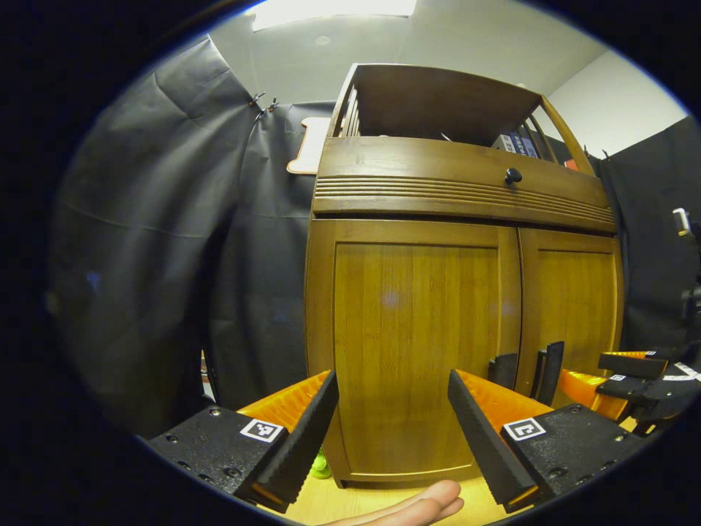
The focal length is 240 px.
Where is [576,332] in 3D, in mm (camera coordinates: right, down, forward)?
(346, 128, 220)

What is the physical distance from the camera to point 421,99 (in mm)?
556

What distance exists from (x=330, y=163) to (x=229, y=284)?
0.552 meters

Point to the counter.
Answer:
[336,503]

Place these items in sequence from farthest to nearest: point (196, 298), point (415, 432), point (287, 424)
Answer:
1. point (196, 298)
2. point (415, 432)
3. point (287, 424)

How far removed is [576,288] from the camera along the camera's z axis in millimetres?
233

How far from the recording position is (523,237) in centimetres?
25.8

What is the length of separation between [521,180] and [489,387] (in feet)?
1.148

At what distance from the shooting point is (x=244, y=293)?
2.179ft

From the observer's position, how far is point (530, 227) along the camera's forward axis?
0.266 m

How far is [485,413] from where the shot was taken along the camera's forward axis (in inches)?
2.94

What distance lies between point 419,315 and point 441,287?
4.7 centimetres

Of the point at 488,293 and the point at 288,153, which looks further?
the point at 288,153

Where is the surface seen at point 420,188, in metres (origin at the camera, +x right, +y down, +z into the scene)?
(0.090, -0.115, 0.287)

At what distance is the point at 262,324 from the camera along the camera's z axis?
0.646 meters

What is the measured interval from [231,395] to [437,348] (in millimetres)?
692

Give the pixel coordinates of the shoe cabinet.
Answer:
(453, 197)

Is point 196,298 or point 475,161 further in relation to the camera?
point 196,298

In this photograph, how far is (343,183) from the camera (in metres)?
0.299
